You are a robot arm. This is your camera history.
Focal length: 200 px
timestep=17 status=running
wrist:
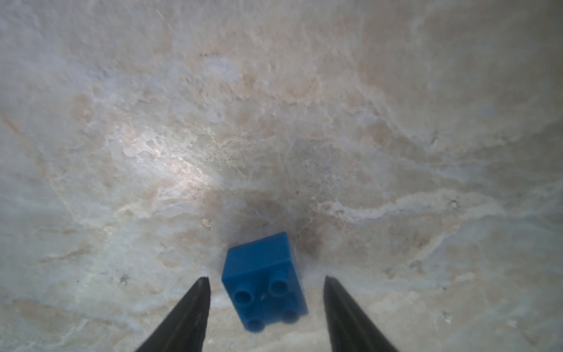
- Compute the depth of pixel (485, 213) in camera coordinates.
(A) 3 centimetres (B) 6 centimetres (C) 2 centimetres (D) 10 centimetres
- D
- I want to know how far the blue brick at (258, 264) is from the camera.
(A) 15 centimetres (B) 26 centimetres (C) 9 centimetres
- C
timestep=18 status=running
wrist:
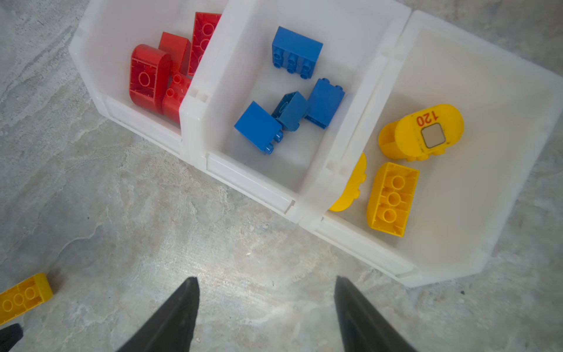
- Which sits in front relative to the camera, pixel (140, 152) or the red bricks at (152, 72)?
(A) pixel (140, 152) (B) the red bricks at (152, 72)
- B
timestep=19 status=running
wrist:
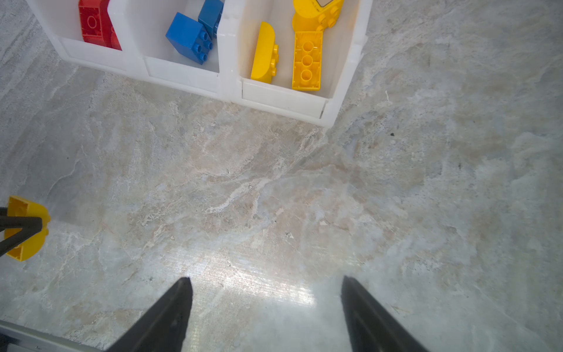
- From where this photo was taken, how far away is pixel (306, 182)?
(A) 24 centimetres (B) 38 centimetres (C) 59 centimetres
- A
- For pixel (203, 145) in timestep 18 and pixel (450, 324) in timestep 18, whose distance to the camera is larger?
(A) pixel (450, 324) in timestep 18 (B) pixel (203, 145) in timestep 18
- A
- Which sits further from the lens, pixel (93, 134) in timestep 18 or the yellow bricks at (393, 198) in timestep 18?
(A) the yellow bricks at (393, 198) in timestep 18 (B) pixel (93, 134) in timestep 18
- B
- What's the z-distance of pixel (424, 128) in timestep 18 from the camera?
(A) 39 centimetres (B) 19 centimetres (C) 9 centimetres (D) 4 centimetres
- B
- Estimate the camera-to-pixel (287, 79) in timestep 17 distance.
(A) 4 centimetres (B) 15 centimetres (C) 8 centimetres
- C
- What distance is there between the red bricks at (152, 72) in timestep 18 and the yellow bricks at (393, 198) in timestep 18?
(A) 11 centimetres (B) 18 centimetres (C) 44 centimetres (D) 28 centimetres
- D
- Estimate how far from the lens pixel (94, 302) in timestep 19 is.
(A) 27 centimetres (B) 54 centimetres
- A
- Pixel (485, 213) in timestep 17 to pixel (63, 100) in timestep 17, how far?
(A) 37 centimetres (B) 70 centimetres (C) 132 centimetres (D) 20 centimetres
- D
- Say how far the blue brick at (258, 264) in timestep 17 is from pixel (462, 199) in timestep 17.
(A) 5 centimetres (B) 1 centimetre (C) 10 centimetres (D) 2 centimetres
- C
